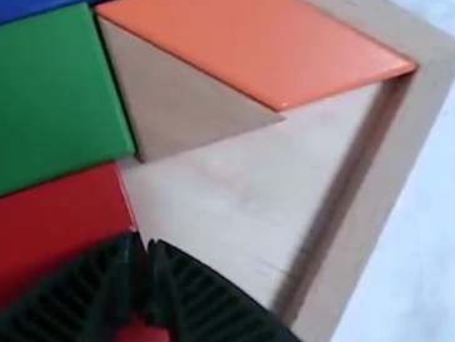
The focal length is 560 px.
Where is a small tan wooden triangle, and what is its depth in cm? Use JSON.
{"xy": [181, 110], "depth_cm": 13.8}
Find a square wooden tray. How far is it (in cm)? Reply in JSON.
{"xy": [288, 217], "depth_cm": 14.7}
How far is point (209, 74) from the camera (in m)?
0.140
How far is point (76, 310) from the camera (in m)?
0.110
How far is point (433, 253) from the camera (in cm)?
15.4
